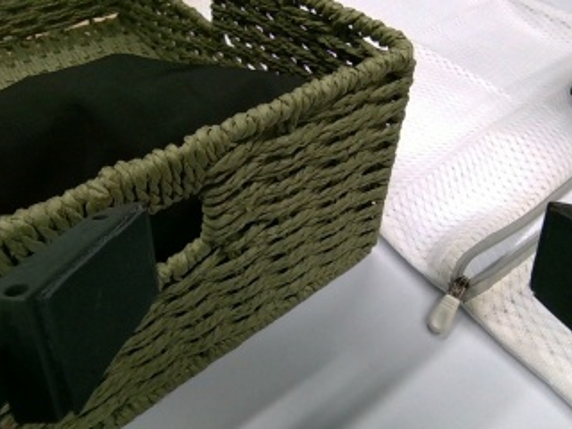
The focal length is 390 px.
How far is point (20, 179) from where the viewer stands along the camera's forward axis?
12.7cm

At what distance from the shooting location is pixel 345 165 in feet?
0.490

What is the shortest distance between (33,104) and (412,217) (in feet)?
0.625

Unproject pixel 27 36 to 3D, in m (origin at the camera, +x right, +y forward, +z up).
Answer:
(-0.231, 0.366, 0.160)

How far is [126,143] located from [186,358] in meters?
0.093

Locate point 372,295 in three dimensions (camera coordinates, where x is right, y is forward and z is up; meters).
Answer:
(0.046, 0.204, -0.043)

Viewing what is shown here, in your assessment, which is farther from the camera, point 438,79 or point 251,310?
point 438,79

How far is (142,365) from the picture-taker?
15.3cm

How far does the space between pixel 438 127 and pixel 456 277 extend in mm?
137

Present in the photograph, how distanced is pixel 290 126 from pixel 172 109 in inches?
1.84

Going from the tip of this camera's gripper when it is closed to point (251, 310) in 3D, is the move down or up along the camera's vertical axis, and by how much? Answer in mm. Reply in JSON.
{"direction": "down", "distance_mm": 35}

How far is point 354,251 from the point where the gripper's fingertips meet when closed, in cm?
9.4

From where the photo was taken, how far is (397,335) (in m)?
0.190

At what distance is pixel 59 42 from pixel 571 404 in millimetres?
466

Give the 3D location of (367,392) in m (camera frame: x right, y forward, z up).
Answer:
(0.037, 0.173, -0.081)

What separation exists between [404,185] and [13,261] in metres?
0.212

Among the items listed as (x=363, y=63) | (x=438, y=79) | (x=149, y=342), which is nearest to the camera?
(x=363, y=63)

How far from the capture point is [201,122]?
13.7cm

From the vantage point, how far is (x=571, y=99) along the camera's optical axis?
1.006 ft

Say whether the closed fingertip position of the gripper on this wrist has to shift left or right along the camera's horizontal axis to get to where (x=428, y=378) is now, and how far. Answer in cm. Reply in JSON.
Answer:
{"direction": "right", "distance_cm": 4.8}

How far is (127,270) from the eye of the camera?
0.076 metres

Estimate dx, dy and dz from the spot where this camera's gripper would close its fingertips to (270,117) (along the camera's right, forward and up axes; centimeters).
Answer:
(-2.3, -0.4, 3.5)

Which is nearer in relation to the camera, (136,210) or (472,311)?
(136,210)

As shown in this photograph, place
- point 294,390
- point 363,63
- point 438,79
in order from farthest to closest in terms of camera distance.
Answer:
1. point 438,79
2. point 294,390
3. point 363,63

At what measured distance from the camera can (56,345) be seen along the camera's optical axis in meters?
0.059

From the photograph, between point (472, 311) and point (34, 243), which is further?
point (472, 311)

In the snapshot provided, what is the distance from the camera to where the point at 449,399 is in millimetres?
169
